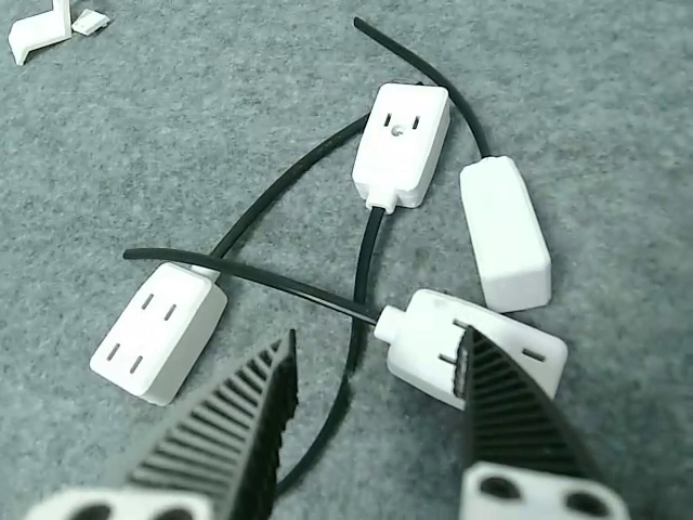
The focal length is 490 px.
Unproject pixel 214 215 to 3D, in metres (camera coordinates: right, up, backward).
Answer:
(-0.059, 0.021, -0.224)

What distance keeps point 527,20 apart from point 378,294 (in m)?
0.158

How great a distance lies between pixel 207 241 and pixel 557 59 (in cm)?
17.8

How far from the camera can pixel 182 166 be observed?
0.795ft

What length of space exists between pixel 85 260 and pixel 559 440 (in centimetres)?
21.7

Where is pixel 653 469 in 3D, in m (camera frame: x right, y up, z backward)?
(0.092, -0.062, -0.144)

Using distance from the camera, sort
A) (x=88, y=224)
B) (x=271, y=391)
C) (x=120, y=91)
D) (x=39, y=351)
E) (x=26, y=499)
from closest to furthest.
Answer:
(x=271, y=391), (x=26, y=499), (x=39, y=351), (x=88, y=224), (x=120, y=91)

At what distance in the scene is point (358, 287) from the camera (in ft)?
0.608

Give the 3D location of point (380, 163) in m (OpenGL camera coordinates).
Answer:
(0.015, 0.039, -0.194)

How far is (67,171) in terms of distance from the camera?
0.259 meters

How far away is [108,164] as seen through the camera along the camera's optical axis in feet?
0.835

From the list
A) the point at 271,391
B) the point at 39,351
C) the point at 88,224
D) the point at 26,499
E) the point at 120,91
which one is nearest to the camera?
the point at 271,391

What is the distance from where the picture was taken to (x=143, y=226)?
0.755 feet

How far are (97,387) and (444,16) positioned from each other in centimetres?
23.7

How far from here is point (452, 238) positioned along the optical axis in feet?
0.632

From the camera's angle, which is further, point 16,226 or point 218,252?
point 16,226

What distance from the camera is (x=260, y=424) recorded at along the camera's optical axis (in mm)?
88

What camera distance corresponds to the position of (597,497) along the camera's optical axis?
71 mm

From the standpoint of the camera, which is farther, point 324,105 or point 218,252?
point 324,105

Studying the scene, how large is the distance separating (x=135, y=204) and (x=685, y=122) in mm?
243

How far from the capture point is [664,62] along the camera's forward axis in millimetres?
210

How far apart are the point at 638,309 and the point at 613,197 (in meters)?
0.045
